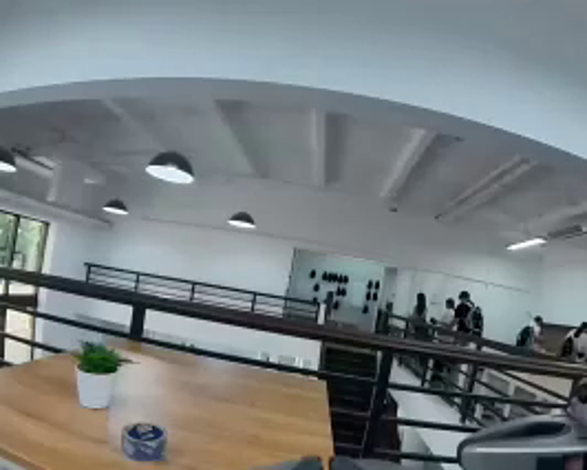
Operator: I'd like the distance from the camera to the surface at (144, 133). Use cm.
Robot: 547.2cm.
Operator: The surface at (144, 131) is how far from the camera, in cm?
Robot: 539.6cm.
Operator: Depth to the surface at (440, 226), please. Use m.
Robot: 6.474m.
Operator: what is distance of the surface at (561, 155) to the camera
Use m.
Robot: 1.578m.
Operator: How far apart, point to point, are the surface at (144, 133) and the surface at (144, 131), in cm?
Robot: 8.4cm.
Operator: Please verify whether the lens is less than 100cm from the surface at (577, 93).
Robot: No.
